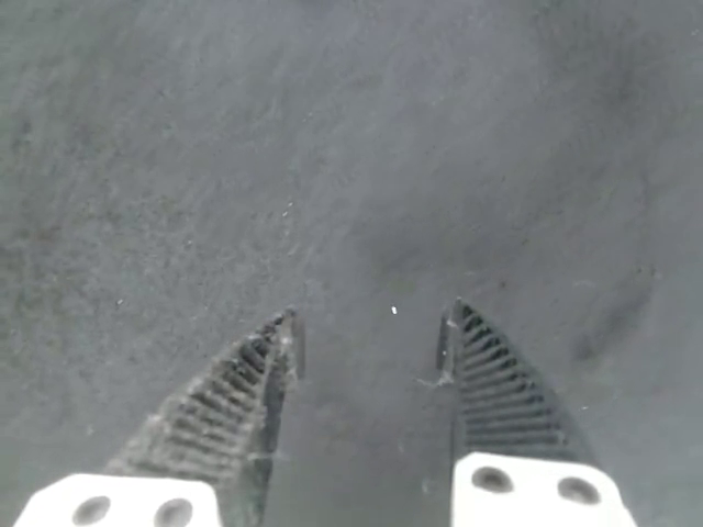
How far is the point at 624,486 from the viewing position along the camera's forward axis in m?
0.22

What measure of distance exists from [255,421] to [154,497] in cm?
2.2

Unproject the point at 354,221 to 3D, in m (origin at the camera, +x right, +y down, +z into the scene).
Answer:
(0.003, -0.011, 0.157)

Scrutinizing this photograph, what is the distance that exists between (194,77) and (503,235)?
0.356 ft

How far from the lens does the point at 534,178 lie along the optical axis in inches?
6.52

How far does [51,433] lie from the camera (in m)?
0.16

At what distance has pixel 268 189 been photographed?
0.489 ft

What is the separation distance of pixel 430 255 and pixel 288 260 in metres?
0.05

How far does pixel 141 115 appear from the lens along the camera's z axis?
0.14 metres

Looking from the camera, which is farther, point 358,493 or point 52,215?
point 358,493

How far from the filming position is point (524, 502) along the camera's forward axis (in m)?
0.07

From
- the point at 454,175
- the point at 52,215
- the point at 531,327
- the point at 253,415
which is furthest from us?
the point at 531,327

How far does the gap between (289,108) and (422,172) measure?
4.6cm

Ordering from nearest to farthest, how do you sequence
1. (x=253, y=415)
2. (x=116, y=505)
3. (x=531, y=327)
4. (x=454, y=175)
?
(x=116, y=505) < (x=253, y=415) < (x=454, y=175) < (x=531, y=327)

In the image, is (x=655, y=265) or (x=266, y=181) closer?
(x=266, y=181)

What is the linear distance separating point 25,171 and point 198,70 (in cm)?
5.4

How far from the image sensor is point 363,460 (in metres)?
0.18

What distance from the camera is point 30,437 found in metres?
0.16

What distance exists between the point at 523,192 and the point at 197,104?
106 mm

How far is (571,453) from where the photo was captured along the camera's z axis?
8.3 cm

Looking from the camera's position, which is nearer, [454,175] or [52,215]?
[52,215]

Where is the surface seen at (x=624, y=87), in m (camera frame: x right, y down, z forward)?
(0.091, -0.055, 0.163)

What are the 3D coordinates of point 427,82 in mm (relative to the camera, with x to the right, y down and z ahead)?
(25, -52, 149)
